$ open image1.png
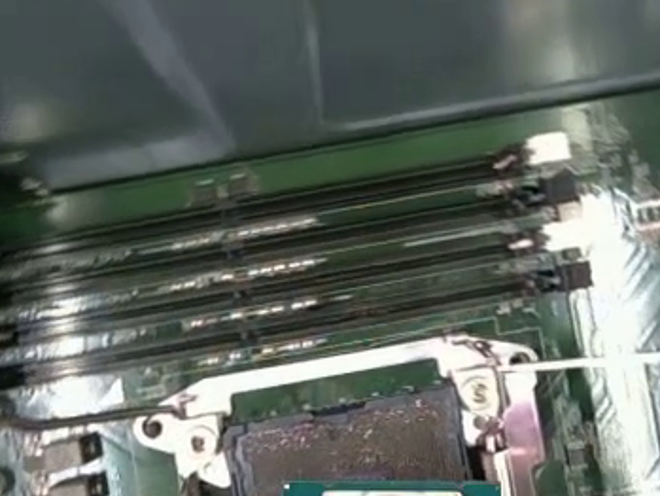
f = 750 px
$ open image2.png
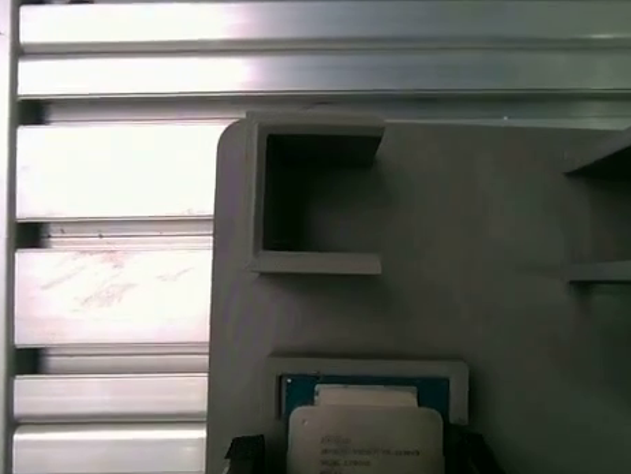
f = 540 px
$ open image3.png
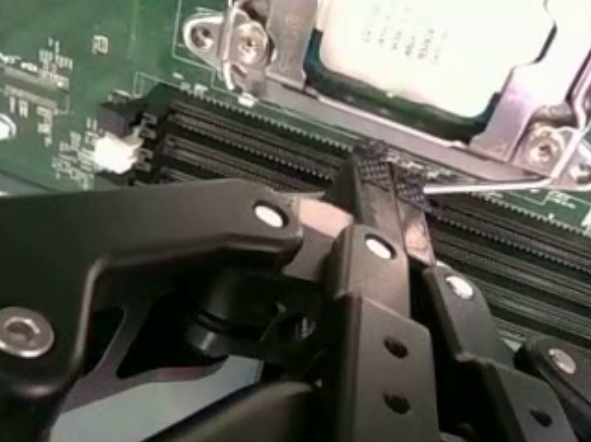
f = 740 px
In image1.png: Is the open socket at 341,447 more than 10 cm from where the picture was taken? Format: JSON {"result": true}
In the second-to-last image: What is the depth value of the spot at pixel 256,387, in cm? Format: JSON {"result_cm": 15.6}
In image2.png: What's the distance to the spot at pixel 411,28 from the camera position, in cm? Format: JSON {"result_cm": 17.7}
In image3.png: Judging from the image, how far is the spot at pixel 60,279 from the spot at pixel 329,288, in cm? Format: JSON {"result_cm": 4.1}
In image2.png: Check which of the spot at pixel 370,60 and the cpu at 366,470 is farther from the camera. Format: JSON {"result": "spot at pixel 370,60"}
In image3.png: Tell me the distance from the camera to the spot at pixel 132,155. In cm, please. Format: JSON {"result_cm": 18.2}
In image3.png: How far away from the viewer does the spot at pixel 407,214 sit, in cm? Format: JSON {"result_cm": 14.2}
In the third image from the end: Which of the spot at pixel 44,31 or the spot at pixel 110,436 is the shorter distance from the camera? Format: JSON {"result": "spot at pixel 44,31"}
